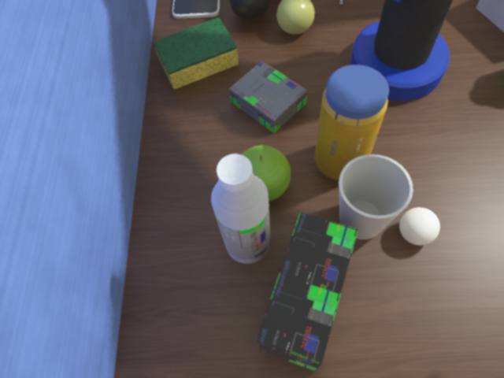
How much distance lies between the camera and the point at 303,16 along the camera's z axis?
63.1 centimetres

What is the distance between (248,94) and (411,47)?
0.22m

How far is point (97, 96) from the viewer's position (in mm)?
451

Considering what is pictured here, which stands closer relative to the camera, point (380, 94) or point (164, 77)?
point (380, 94)

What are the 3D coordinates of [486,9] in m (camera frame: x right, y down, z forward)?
(0.359, -0.275, 0.660)

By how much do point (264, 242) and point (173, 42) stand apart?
0.34 metres

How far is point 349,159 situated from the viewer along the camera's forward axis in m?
0.50

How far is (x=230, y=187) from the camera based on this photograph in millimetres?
364

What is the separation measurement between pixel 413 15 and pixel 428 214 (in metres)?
0.23

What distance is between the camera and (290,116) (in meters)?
0.59

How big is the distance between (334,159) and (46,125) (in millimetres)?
307

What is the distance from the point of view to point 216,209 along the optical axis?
1.322 feet

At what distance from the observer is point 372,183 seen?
500 millimetres

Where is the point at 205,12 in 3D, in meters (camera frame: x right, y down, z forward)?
(-0.074, -0.286, 0.697)

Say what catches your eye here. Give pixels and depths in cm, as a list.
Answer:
- sponge (196, 53): 61.6 cm

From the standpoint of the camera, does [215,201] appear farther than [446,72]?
No

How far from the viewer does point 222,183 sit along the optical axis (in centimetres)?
36.7

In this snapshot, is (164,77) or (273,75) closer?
(273,75)
